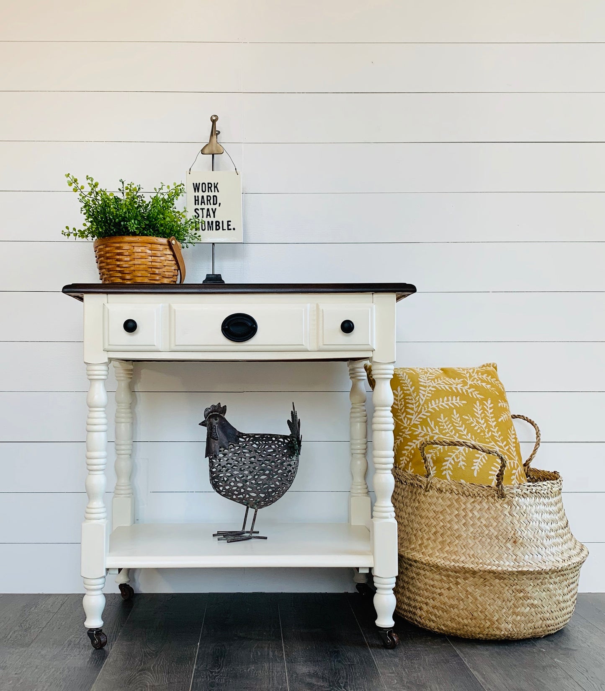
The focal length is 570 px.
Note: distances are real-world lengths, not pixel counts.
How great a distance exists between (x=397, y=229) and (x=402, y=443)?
631mm

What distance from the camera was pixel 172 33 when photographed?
1.68 meters

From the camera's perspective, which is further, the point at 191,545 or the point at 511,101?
the point at 511,101

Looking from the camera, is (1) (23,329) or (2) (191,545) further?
(1) (23,329)

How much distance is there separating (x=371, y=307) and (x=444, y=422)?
0.39m

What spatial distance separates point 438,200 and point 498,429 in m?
0.69

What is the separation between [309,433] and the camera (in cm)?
167

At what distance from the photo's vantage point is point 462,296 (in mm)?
1691

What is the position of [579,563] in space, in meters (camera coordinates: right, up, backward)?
(0.65, -0.51, -1.34)

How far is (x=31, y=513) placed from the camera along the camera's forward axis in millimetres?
1639

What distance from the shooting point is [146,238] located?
137 centimetres

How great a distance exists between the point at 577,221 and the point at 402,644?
1.27 meters

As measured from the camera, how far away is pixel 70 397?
5.42ft

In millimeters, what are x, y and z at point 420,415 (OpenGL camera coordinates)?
(303, -181, -1470)

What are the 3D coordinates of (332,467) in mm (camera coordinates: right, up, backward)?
(86, -354, -1664)

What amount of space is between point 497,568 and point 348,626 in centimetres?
40

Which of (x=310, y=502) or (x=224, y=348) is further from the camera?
(x=310, y=502)

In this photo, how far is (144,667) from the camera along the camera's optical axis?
1.20m

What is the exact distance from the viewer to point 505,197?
1699 millimetres

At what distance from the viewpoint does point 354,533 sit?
1483 mm

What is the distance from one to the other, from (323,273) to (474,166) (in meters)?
0.55
